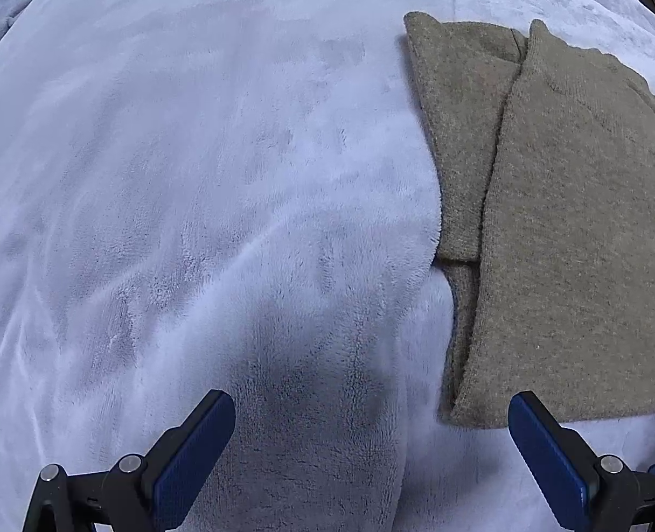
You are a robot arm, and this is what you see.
### Where in the image can you see the olive-brown knit sweater?
(x=604, y=232)

### Along the viewing direction, how far away is pixel (x=122, y=244) (millimetres)? Roughly is fine.
About 149mm.

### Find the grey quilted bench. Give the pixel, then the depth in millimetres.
Grey quilted bench not visible.

### How much more distant from the viewpoint is the pale lilac blanket at (x=180, y=173) than pixel (x=190, y=410) (millimetres)? Roughly is fine.
About 31mm.

